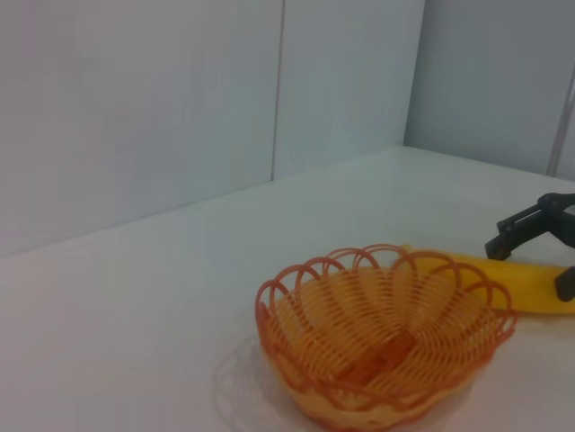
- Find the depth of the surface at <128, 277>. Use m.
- Roughly 0.429 meters from the viewpoint.
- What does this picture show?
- It shows a woven basket on a white surface with white panels behind it, a long yellow item just beyond the basket, and part of a black gripper at the side.
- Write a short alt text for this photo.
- An orange woven basket with a looped rim sits on a white surface near a yellow object and a black gripper.
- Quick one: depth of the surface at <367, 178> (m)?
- 0.733 meters.
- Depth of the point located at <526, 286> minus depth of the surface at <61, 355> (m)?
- The gap is 0.070 meters.
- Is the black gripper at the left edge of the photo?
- No, it's at the right edge.
